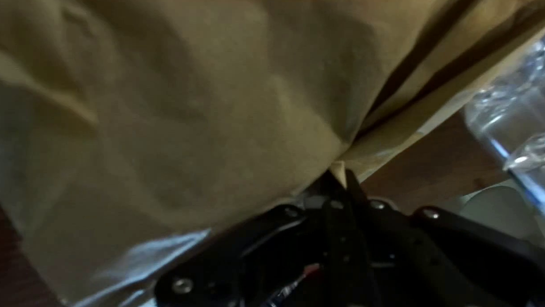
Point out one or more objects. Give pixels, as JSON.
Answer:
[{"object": "brown paper", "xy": [189, 106]}]

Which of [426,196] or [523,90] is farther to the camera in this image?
[426,196]

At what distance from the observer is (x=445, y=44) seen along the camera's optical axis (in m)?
0.140

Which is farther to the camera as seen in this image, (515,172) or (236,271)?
(515,172)

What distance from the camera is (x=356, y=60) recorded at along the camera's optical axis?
0.137 metres

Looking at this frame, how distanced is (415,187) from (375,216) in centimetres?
17.7

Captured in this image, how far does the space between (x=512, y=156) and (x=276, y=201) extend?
0.408 ft

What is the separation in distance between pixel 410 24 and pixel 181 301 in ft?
0.426

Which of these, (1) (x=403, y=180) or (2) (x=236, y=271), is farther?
(1) (x=403, y=180)

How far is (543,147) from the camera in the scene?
0.162 metres

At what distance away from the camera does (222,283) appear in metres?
0.087

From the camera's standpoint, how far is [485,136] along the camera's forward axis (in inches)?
6.99

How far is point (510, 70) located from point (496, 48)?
1.01 inches

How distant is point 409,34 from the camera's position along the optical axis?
0.134 m

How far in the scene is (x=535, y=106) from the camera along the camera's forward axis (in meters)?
0.165

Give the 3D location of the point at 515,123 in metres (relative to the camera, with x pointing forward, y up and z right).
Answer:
(0.170, 0.016, 0.128)

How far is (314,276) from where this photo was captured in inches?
3.60

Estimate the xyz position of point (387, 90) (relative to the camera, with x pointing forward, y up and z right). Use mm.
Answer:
(149, 29, 53)
